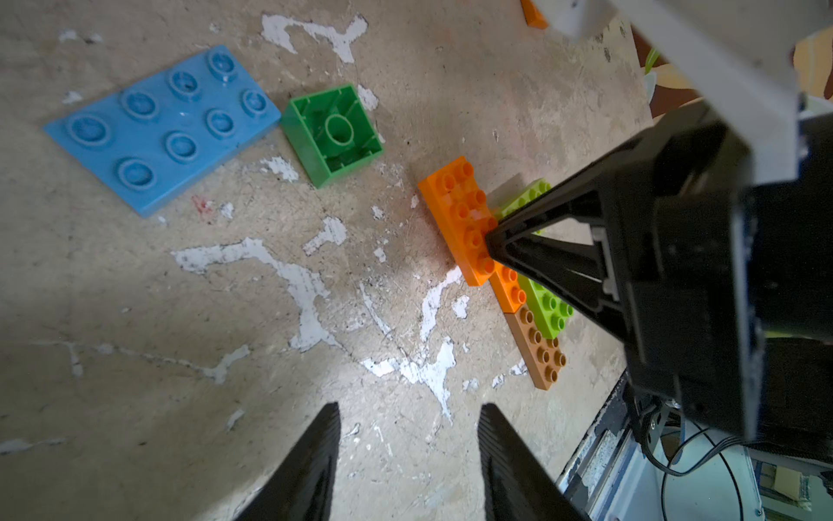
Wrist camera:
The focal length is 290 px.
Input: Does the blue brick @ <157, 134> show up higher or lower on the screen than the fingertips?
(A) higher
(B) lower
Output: (A) higher
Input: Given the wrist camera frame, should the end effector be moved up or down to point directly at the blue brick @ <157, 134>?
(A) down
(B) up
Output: (B) up
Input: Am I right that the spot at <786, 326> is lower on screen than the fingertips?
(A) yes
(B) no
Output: (B) no
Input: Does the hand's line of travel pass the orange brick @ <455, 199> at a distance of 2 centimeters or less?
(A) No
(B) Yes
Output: (A) No
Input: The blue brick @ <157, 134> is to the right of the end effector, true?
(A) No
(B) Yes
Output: (A) No
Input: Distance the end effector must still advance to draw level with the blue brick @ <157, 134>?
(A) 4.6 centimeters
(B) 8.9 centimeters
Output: (A) 4.6 centimeters
